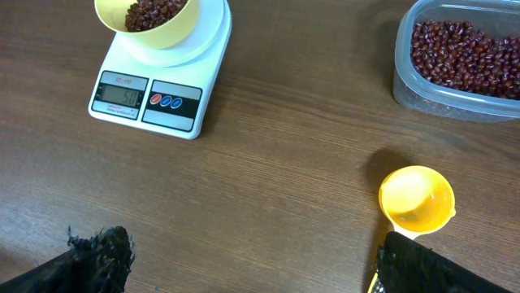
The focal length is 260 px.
Q1. Please report the distance between the fingertips and the scale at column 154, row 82. Measure in mm.
A1. 291 mm

Q2. I want to know how far the bowl at column 165, row 36 is from the camera. Measure in mm.
A2. 291 mm

Q3. Looking at the image, is the bowl at column 165, row 36 situated on the gripper's left or right?
A3. left

Q4. From the end effector's own viewpoint, up or down to point at the bowl at column 165, row 36?
A4. up

